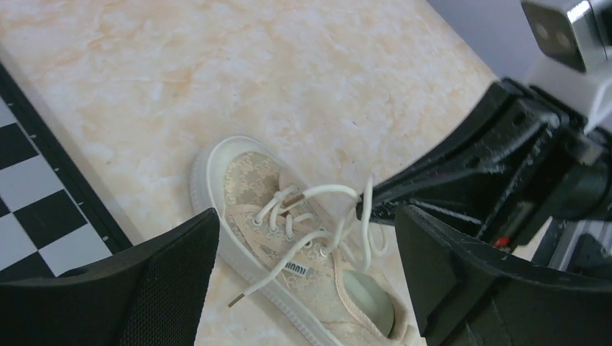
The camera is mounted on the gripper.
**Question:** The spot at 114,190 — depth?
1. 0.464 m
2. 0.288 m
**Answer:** 2.

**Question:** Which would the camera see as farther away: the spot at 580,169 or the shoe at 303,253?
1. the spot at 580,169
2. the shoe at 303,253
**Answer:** 2.

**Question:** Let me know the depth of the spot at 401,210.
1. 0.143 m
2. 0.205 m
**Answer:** 1.

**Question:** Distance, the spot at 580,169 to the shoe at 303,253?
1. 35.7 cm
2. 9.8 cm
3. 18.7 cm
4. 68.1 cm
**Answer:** 3.

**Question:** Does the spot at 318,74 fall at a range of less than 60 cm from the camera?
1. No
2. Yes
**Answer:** 2.

